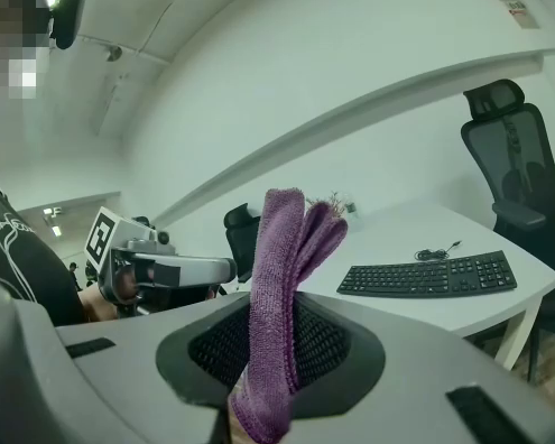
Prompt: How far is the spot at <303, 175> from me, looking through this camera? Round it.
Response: 124 centimeters.

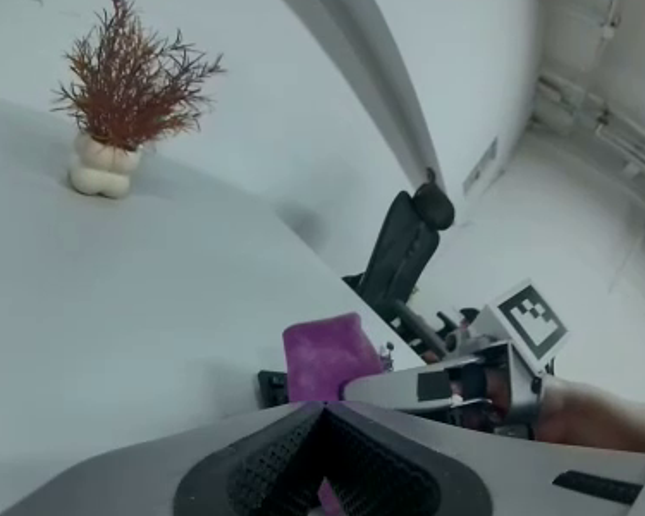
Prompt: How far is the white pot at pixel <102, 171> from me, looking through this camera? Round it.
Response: 30 centimeters.

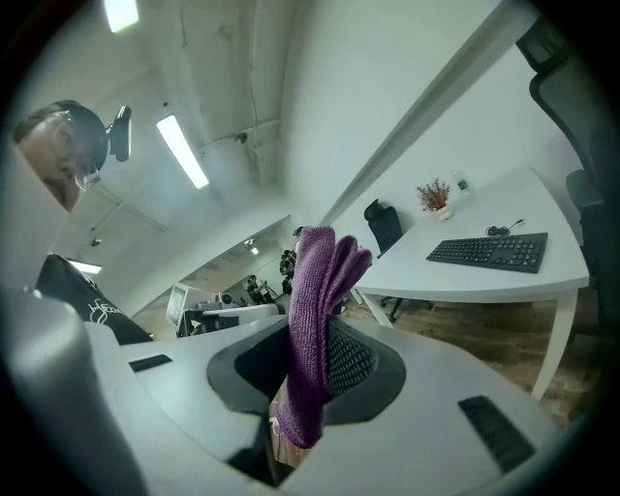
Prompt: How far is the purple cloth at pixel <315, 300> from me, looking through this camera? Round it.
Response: 9 centimeters.

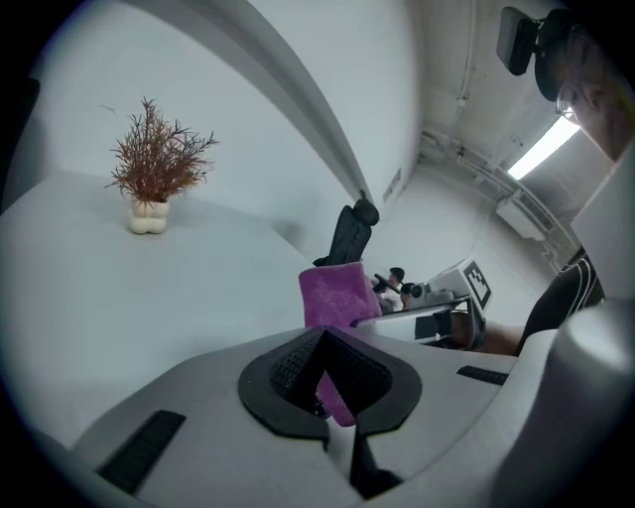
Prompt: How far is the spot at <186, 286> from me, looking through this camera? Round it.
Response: 22 centimeters.

